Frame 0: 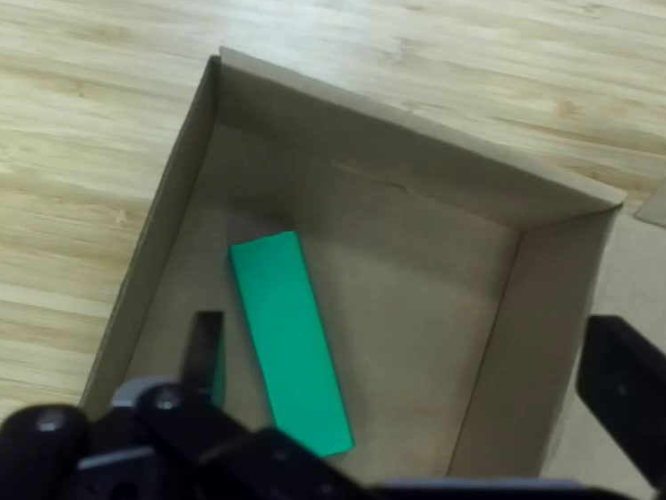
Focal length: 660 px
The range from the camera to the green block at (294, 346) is 26 centimetres.
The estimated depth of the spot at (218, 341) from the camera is 14 centimetres.
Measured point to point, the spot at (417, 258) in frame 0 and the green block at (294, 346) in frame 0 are 7 centimetres apart.
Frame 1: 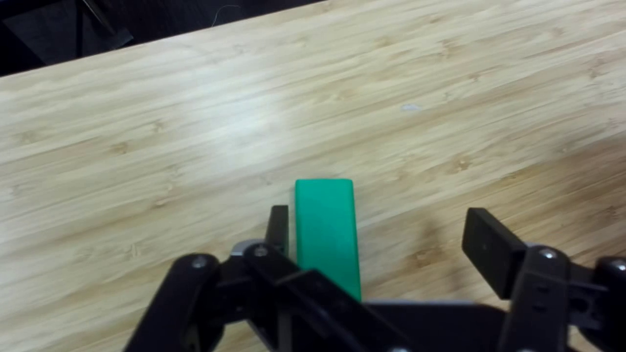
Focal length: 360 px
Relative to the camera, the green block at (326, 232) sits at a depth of 17 centimetres.
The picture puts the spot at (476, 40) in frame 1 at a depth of 22 centimetres.
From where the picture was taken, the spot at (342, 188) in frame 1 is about 17 centimetres away.
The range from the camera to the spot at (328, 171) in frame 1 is 19 centimetres.
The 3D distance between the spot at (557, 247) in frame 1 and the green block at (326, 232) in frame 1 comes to 13 centimetres.
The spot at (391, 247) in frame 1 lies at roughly 18 centimetres from the camera.
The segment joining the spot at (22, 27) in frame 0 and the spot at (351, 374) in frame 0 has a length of 20 centimetres.
